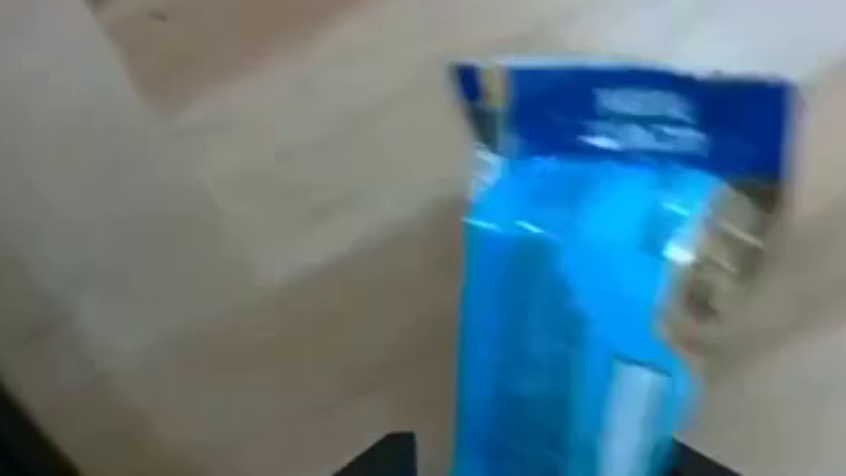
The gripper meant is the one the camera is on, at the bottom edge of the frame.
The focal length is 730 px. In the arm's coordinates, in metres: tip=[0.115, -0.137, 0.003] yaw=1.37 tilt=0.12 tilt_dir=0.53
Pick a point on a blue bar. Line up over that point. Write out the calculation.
Blue bar: at (580, 409)
Where the gripper would land: (529, 466)
Offset right in the image ≈ 0.005 m
Offset up in the image ≈ 0.017 m
Image right, in the arm's axes = (cos(yaw), sin(yaw)) = (cos(1.37), sin(1.37)) = (0.199, 0.980)
Image up, in the arm's axes = (-sin(yaw), cos(yaw)) = (-0.980, 0.199)
Move = offset right * image right + offset up * image up = 0.005 * (0.199, 0.980) + 0.017 * (-0.980, 0.199) = (-0.016, 0.008) m
Target = tip + move = (0.115, -0.137) + (-0.016, 0.008) = (0.099, -0.129) m
Distance to move = sqrt((-0.016)^2 + 0.008^2) = 0.018 m
Lined up before the move (within 0.02 m)? 0.018 < 0.02, so yes
